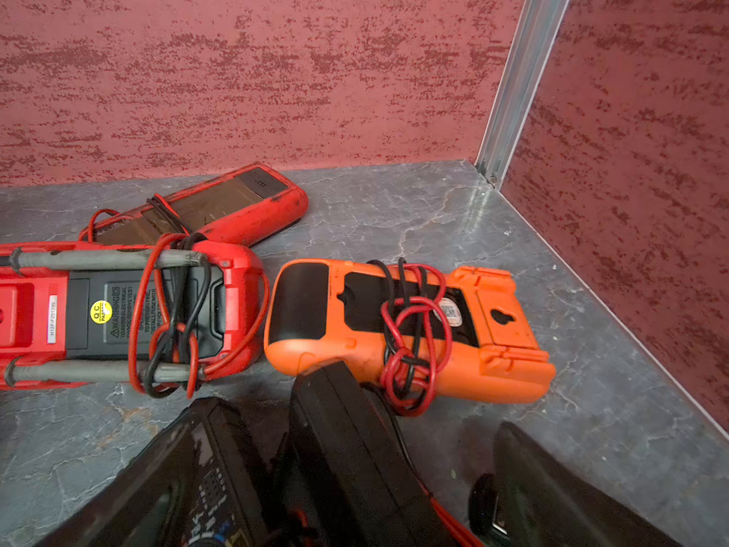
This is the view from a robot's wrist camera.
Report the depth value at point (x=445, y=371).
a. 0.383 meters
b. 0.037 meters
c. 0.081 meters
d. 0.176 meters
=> d
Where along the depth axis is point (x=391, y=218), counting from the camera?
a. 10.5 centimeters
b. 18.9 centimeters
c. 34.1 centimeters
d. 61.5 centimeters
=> c
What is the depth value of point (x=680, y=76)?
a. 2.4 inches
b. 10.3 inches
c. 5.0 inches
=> b
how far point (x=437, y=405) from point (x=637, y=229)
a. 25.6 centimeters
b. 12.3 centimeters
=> a
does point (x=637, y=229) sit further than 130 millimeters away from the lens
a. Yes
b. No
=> a
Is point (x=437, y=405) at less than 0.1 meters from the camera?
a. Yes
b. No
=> b
